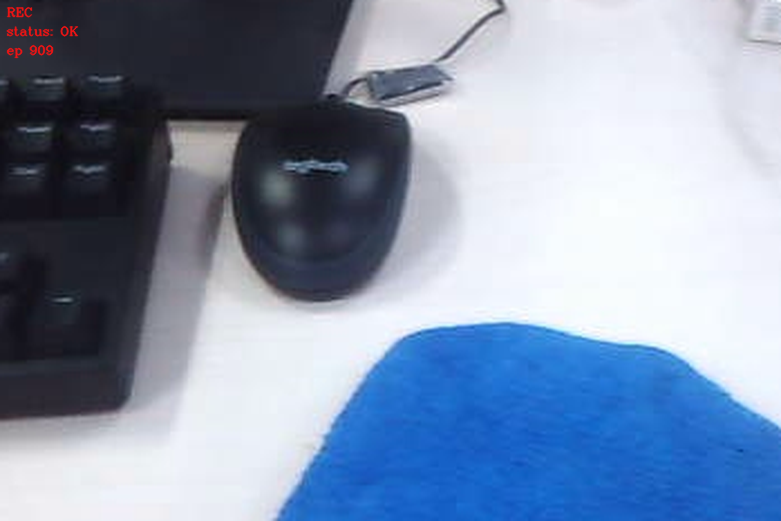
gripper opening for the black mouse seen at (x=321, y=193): 6 cm
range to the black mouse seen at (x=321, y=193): 32 cm
